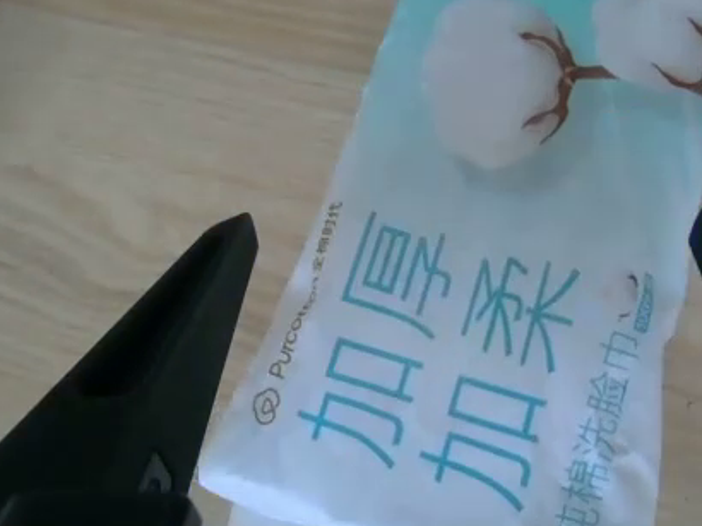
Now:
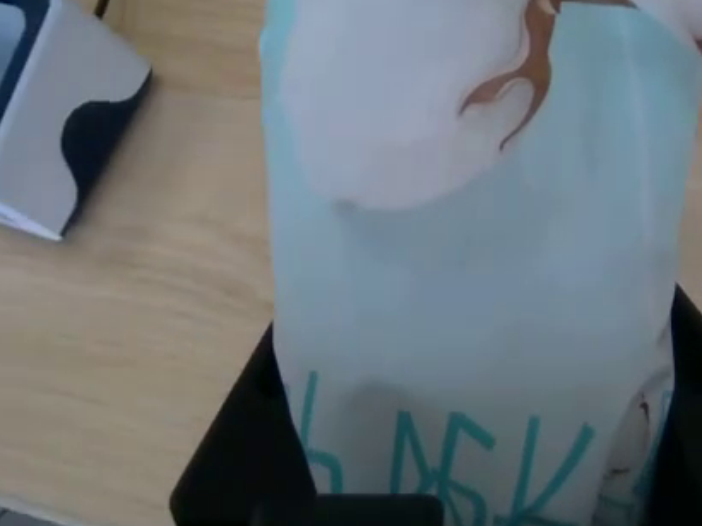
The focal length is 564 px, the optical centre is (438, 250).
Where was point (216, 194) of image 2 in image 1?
[51, 142]
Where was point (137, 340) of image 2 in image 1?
out of view
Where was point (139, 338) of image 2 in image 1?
out of view
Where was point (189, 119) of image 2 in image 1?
[25, 40]
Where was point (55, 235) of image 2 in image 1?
out of view
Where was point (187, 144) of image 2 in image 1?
[19, 74]
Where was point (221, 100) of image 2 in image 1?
[70, 21]
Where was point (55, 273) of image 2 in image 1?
out of view
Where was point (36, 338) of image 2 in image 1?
out of view
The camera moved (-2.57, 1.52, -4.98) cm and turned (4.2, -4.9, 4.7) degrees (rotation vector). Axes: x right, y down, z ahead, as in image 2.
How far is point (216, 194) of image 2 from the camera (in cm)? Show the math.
Same point in image 1: (51, 142)
Lens distortion: small
Corrected for the turn = (51, 142) rotated by (-4.2, 4.9, -4.7) degrees = (116, 217)
Disparity in x = 116 − 216 = -100 px
Pixels from centre = 116 − 438 = -322 px
Depth = (focal length × move right − pixels from centre × move ahead) / disparity = (564 × (-2.57) − (-322) × (-4.98)) / (-100) = (-1449.48 − 1603.56) / (-100) = -3053.04 / (-100) = 30.5 cm
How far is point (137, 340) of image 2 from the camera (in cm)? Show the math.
Same point in image 1: out of view, so can't triangulate
Depth ≈ 27.9 cm
